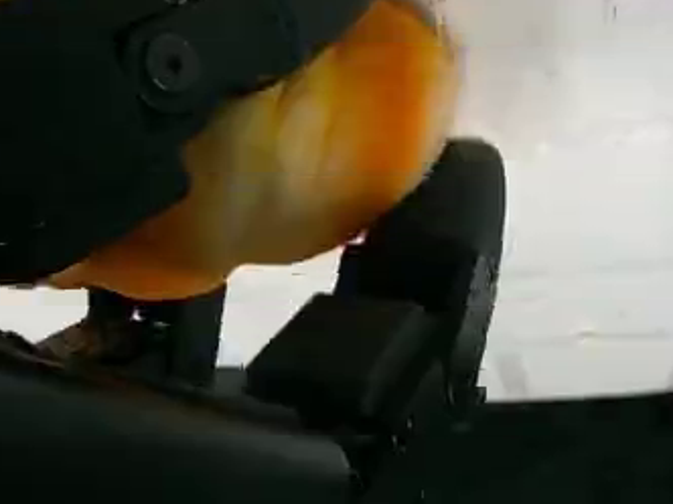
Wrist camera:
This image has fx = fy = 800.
1. Between pixel <627, 446> and pixel <623, 328>, how far is it? In inches, please.
15.4
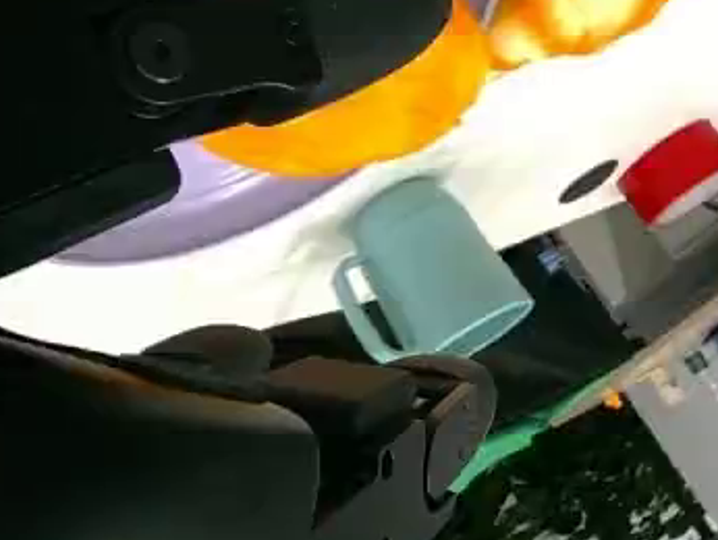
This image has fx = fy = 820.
2. Between pixel <467, 158> and pixel <658, 412>, how far is it? In inches, please.
92.2
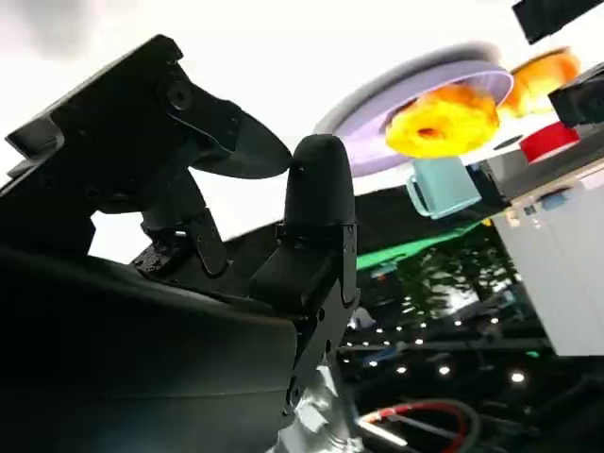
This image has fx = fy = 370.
3. Between pixel <479, 306> and pixel <559, 305>, how far is it? In inches, please.
85.9
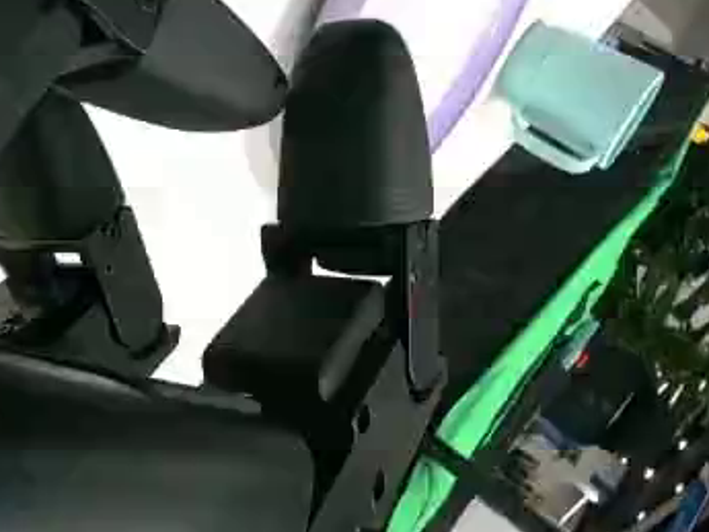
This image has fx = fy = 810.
4. Between pixel <243, 179> and pixel <576, 420>, how far is it? In inches, please.
120.2
